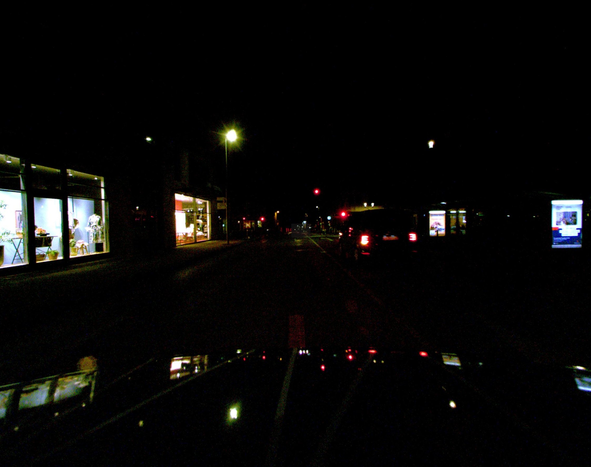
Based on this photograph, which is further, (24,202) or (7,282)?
(24,202)

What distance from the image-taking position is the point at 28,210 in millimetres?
7291

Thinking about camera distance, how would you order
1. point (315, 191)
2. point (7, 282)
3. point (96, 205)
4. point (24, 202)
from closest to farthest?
point (7, 282), point (24, 202), point (96, 205), point (315, 191)

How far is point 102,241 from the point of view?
33.5ft

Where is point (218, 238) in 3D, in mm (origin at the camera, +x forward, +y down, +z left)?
(23037, 494, 7433)

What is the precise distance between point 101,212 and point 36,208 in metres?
2.92

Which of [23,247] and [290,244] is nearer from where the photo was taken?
[23,247]

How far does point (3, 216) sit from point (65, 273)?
7.96 feet

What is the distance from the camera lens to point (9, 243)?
283 inches

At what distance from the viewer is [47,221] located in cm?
865

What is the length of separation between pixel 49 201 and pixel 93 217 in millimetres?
3202

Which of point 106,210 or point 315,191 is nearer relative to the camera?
point 106,210

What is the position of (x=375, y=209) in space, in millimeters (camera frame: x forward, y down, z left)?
(37805, -3892, -12719)

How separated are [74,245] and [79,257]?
707mm

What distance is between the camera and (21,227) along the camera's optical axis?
23.5ft

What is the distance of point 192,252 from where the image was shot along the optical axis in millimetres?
13460

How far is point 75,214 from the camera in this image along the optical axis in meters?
9.67

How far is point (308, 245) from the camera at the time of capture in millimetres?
18209

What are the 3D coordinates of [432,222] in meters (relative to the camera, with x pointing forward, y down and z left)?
(17.65, -0.82, -10.19)

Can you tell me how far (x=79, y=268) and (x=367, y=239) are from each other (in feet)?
33.9

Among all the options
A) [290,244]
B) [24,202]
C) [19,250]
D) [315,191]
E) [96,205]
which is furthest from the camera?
[315,191]

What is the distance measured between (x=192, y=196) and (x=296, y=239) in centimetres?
1155

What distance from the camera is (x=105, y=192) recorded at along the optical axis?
10.1m
